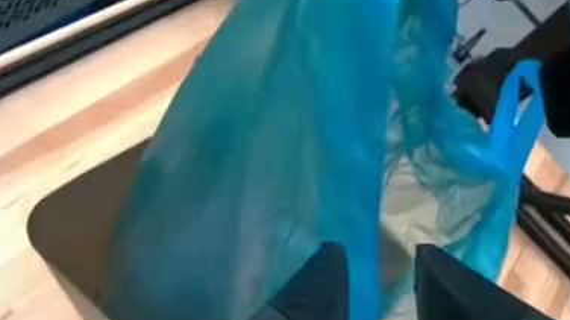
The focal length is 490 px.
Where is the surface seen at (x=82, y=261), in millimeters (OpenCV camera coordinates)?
(-110, 56, 280)

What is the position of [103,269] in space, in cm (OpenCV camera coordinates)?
(-9.9, 6.1, 28.1)

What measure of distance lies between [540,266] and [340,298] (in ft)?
2.45

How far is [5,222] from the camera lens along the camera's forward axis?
19.34 inches

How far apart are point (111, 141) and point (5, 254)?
152mm

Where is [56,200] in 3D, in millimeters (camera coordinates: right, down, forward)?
(-126, 23, 288)

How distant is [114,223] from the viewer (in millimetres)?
292

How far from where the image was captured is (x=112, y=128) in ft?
1.87

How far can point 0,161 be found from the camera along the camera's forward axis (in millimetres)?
515

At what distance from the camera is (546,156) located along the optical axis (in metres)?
0.82

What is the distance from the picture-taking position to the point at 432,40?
0.639ft

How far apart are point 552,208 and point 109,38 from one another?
63.2 centimetres

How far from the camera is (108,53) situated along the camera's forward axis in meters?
0.61

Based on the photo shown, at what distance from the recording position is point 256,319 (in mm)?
69

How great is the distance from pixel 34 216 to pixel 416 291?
9.72 inches

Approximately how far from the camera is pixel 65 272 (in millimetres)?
275
